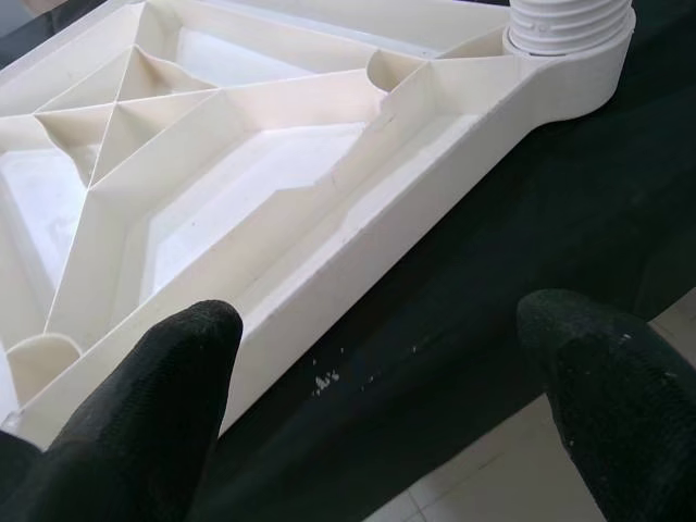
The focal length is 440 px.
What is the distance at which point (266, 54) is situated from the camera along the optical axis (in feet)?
1.097

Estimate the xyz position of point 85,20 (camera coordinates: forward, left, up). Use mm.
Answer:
(465, 286, 258)

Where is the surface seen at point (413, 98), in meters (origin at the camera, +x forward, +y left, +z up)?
(0.228, -0.032, 0.085)

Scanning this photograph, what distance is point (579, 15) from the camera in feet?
0.600

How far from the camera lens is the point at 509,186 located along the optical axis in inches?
8.44

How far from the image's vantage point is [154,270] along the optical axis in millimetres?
243

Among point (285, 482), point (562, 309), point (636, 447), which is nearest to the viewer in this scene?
point (636, 447)

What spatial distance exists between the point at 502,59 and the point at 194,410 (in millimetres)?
209

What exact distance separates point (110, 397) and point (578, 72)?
0.738 feet

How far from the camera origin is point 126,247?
0.834 ft

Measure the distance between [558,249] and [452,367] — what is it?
7.1 centimetres

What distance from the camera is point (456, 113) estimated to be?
0.229 metres

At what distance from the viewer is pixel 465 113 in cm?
22.7

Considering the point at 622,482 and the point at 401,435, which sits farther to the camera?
the point at 401,435

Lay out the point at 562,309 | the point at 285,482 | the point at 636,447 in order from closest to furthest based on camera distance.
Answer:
the point at 636,447 → the point at 562,309 → the point at 285,482

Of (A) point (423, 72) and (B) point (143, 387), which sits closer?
(B) point (143, 387)

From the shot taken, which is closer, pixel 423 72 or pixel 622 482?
pixel 622 482

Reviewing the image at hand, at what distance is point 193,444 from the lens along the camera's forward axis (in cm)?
7.2

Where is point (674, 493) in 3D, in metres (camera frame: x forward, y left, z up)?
(0.059, -0.044, -0.031)

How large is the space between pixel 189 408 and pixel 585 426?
6.8 centimetres

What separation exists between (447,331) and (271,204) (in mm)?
100

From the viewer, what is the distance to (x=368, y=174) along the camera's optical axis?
0.728 ft

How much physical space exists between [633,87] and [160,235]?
273 millimetres
